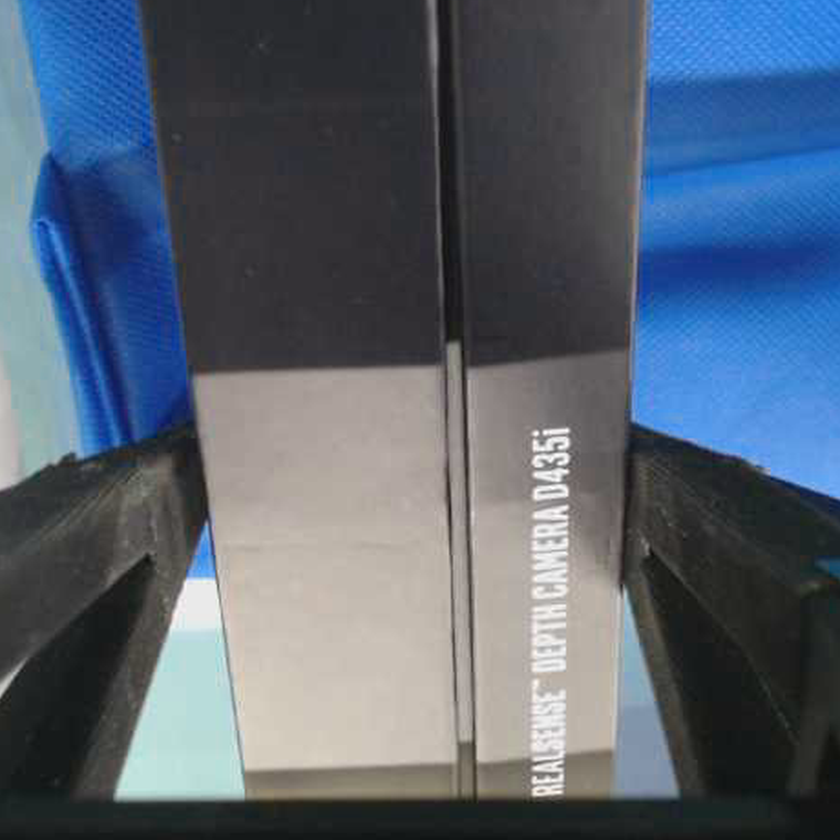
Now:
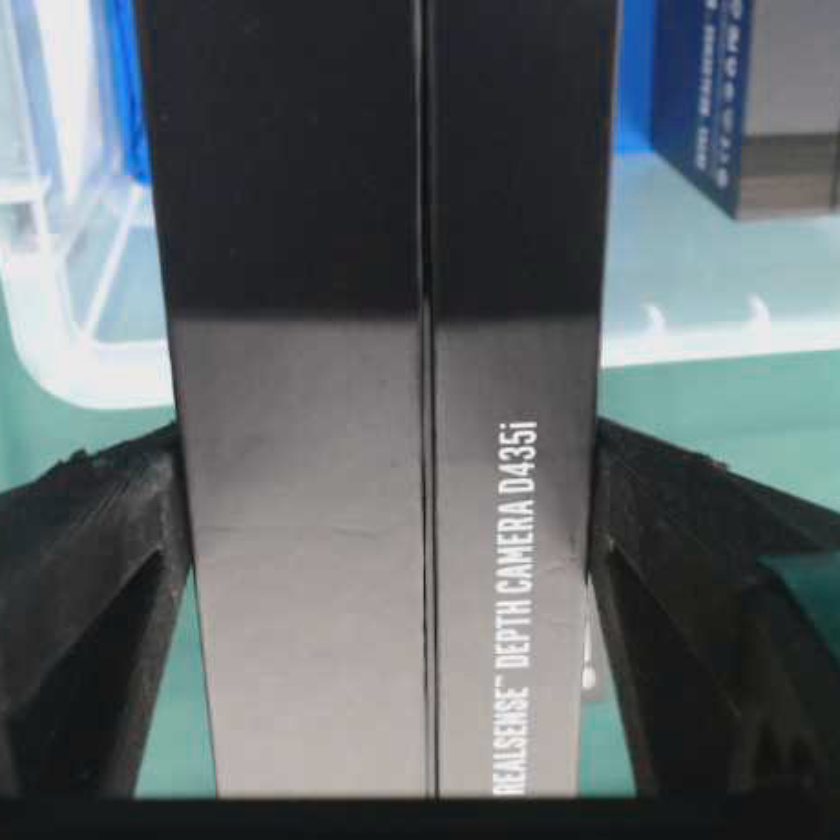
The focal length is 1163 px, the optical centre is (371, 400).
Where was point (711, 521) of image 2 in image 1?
on the gripper
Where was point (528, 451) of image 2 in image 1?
moved
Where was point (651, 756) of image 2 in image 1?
on the gripper
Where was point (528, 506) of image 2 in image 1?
moved
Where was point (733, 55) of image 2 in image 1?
out of view
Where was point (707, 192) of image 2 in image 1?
out of view
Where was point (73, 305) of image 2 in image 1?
out of view
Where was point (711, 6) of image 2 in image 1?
out of view
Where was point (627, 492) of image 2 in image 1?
on the gripper
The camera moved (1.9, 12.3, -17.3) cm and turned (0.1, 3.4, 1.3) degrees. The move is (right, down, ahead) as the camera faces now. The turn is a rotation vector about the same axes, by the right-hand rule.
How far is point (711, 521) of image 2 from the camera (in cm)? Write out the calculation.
Same point in image 1: it moves with the camera, so can't triangulate
Depth by eye ~ 11.6 cm
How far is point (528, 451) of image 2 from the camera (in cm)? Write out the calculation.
Same point in image 1: it moved, so can't triangulate
Depth by eye ~ 15.1 cm
